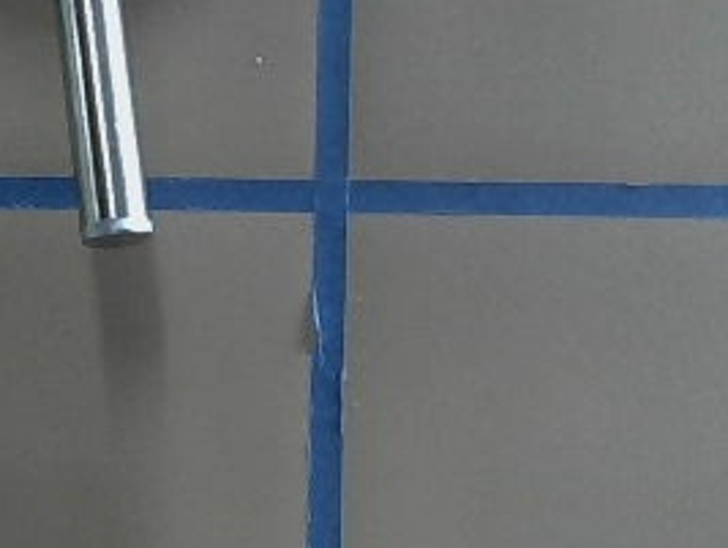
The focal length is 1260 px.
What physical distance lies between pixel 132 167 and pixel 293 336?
0.08m

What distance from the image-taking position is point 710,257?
1.267 feet

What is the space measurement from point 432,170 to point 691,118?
78 millimetres

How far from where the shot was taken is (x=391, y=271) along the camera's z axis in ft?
1.24

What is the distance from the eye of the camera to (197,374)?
0.37 meters

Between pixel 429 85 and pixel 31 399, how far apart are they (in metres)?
0.15

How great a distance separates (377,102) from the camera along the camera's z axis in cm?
38.1

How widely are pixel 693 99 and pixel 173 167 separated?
156 mm

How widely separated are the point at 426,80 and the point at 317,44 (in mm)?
34

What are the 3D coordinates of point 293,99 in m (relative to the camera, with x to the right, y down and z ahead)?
(-0.021, -0.053, 0.379)

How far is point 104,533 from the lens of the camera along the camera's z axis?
0.37 metres

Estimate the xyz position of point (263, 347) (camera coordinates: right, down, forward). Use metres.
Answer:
(-0.030, 0.022, 0.375)

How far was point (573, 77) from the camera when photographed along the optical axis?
0.39m

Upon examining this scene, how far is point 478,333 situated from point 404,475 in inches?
1.86

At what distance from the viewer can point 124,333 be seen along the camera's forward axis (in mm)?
372

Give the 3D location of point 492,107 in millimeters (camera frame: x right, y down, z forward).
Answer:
(38, -50, 384)

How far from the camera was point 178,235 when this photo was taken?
37.5 cm

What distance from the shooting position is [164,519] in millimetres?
370
